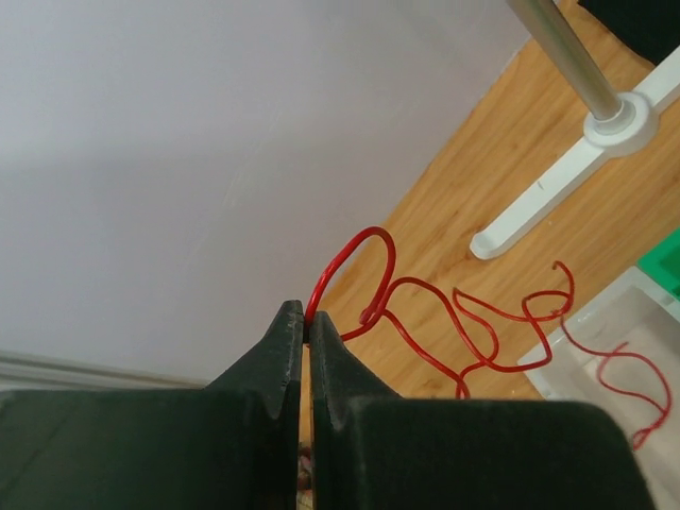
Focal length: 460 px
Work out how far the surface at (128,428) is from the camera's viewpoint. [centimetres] 3.2
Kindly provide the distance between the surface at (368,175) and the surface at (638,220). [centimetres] 31.3
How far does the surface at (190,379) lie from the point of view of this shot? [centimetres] 73.6
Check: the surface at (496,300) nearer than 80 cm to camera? Yes.
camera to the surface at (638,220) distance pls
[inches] 17.5
